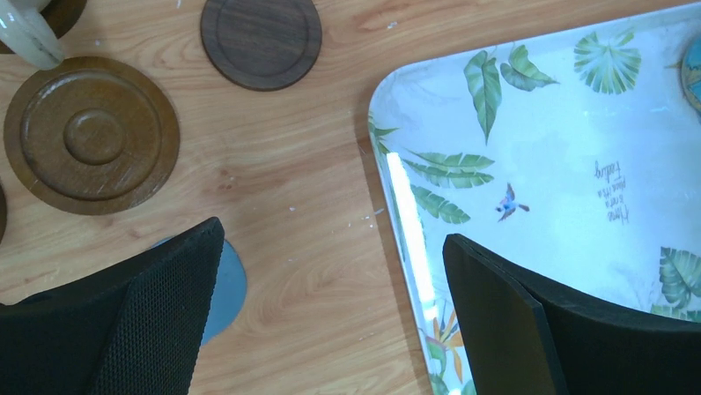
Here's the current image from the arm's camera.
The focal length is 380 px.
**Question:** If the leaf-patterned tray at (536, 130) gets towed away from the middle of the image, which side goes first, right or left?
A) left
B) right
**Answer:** B

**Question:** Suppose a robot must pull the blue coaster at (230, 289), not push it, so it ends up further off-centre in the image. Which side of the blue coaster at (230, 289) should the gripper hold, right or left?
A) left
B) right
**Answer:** A

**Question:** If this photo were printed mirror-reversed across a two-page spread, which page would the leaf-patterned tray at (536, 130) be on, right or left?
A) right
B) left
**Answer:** B

